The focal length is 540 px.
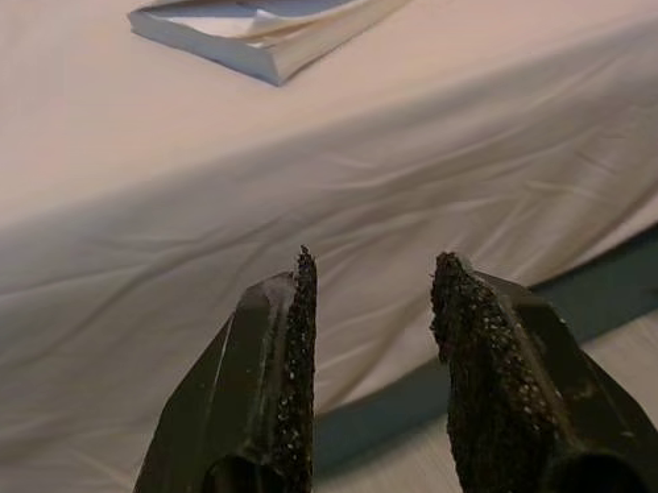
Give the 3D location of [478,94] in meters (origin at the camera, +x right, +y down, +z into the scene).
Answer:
(0.084, -0.085, 0.301)

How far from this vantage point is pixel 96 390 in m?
0.29

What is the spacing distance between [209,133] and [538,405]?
23.9cm

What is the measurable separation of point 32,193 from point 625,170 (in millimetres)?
376

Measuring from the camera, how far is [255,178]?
10.58 inches

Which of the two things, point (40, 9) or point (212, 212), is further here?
point (40, 9)

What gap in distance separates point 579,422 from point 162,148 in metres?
0.24

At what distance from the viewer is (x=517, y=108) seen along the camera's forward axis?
31.1cm

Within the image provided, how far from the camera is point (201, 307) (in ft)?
0.95

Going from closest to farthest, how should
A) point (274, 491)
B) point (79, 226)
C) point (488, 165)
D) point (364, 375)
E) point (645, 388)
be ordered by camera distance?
point (274, 491) < point (79, 226) < point (488, 165) < point (364, 375) < point (645, 388)

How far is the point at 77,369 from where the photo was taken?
0.28 meters

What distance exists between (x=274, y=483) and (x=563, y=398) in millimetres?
35

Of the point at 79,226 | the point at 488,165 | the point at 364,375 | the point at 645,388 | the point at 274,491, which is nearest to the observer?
the point at 274,491

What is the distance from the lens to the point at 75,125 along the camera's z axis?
28.3 centimetres

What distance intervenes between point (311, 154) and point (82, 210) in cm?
11.3

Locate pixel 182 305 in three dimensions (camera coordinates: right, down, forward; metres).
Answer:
(-0.077, 0.031, 0.284)

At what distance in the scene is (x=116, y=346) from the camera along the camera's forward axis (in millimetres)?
280

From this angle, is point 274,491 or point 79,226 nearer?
point 274,491

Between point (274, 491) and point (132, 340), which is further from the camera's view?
point (132, 340)

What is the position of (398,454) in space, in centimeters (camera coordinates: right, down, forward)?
(7.6, 22.6, 59.0)

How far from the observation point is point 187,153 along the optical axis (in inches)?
10.38

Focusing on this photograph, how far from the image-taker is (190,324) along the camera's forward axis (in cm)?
29.4

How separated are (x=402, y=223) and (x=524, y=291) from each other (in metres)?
0.23
